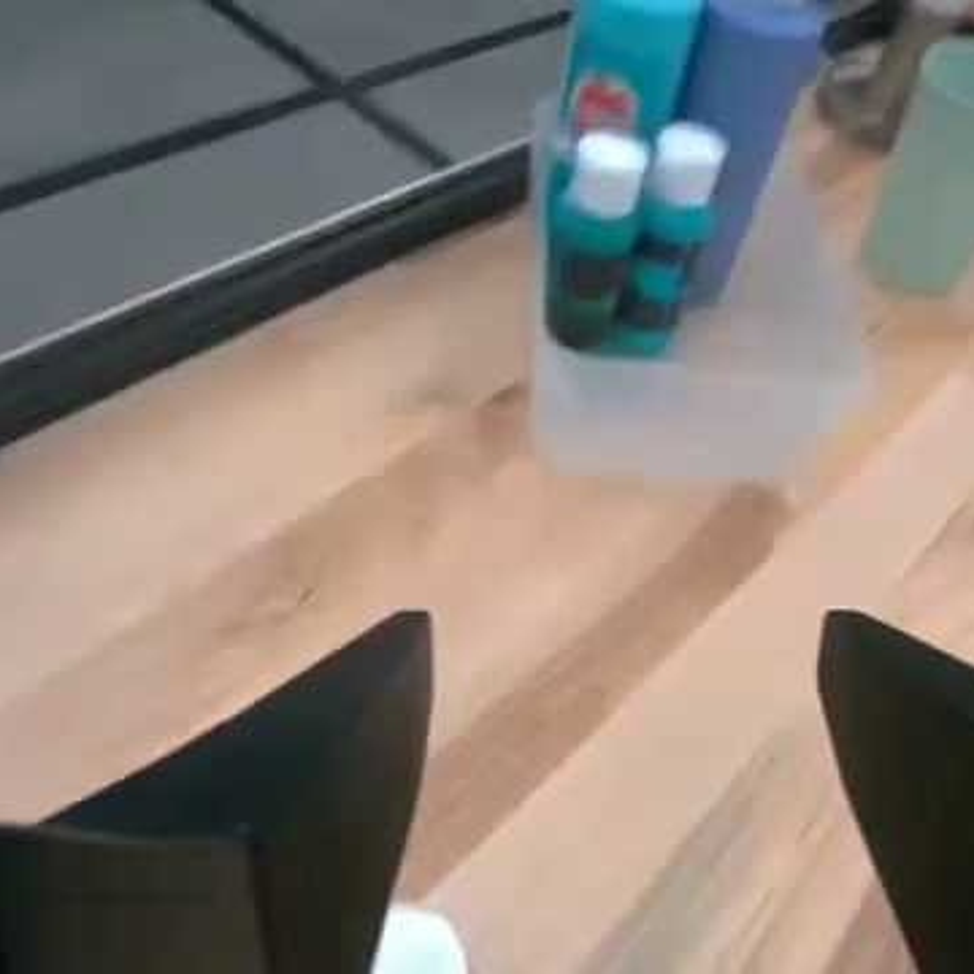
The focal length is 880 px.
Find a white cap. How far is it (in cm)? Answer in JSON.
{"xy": [607, 150], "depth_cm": 33.0}
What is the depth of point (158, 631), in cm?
29.1
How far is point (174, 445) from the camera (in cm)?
33.8
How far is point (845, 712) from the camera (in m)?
0.098
